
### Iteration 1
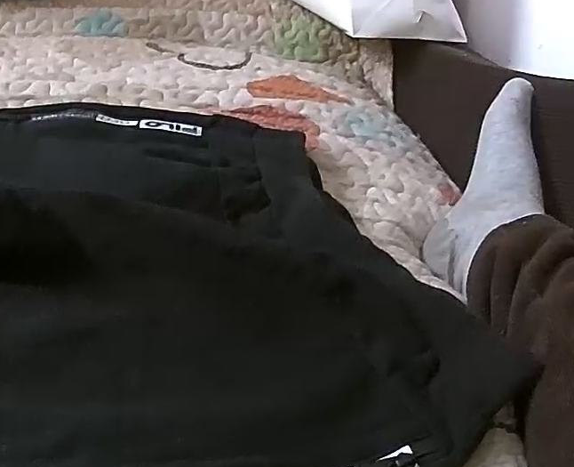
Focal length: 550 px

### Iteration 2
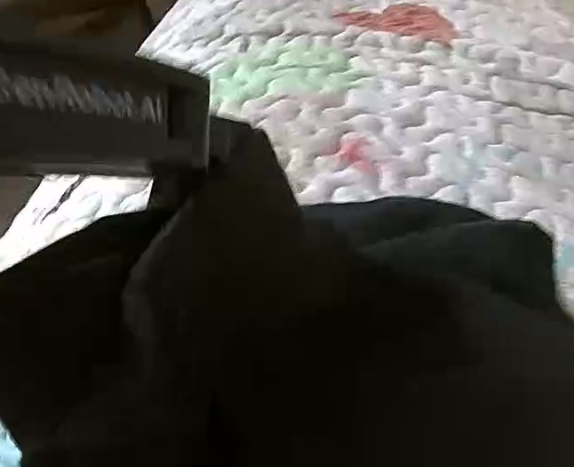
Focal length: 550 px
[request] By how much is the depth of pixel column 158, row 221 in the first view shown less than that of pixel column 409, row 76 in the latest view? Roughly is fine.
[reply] 8 cm
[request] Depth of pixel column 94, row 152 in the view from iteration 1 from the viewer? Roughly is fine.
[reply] 34 cm
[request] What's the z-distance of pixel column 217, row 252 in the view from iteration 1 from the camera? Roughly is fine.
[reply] 25 cm
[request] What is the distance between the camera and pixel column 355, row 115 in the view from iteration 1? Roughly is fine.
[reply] 53 cm
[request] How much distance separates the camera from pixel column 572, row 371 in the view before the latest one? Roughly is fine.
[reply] 22 cm
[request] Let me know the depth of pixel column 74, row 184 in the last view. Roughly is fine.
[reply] 30 cm
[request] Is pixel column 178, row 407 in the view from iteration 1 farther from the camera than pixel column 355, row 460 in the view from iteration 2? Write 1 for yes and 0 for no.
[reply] 1
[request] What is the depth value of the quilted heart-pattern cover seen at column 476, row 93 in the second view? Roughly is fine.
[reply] 32 cm
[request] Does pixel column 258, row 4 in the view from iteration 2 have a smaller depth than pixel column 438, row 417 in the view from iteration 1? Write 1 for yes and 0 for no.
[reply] 0
